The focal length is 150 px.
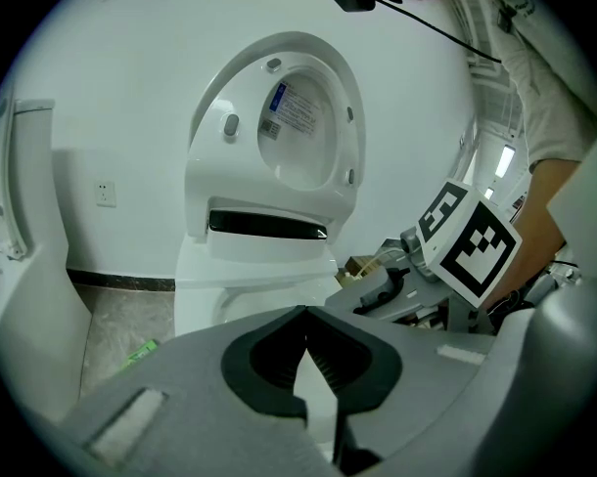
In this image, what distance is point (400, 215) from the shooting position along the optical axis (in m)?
1.079

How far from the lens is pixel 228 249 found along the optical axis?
0.909 feet

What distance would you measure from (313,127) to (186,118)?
13.68 inches

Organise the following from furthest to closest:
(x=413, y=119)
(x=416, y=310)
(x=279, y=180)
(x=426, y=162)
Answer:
(x=426, y=162), (x=413, y=119), (x=279, y=180), (x=416, y=310)

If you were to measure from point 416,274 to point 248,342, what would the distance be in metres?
0.151

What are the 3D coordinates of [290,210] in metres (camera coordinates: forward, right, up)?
(0.327, -0.019, 0.063)

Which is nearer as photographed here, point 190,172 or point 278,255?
point 190,172

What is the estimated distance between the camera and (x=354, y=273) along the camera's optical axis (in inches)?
40.15

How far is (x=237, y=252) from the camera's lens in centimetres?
28.7

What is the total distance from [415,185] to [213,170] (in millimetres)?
1309

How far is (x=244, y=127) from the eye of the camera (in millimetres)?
204

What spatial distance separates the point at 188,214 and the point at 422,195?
5.255 feet

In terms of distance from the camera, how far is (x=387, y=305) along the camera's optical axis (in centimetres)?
12.0

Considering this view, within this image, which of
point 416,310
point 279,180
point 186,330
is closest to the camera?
point 416,310

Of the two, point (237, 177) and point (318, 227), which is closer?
point (237, 177)

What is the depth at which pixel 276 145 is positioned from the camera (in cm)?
31.5

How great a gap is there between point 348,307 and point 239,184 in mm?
247

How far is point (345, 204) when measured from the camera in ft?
1.228

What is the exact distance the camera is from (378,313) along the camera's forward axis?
122 millimetres

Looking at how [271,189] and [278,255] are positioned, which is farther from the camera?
[278,255]

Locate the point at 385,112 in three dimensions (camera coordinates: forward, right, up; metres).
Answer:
(0.481, 0.389, 0.567)

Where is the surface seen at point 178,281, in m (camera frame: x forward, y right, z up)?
(0.220, -0.217, -0.080)

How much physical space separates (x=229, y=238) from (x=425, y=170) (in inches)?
54.84
